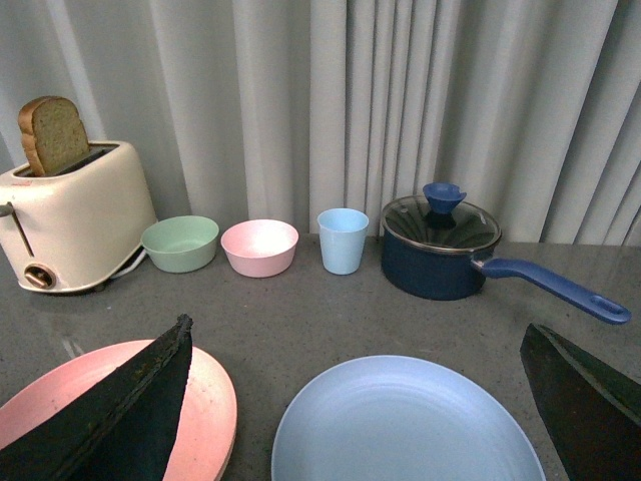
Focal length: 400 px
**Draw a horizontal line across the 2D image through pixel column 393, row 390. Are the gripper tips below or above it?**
The gripper tips appear above pixel column 393, row 390 in the 2D image.

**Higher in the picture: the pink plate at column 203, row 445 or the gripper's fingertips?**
The gripper's fingertips are higher in the picture.

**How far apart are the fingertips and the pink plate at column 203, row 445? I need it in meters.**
About 0.312 m from the pink plate at column 203, row 445.

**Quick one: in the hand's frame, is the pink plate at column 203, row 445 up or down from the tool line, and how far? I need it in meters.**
It's 0.257 m down.

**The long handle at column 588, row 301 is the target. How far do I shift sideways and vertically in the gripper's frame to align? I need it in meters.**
You'd move 0.267 m right and 0.184 m down.

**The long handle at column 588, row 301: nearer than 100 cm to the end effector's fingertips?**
yes

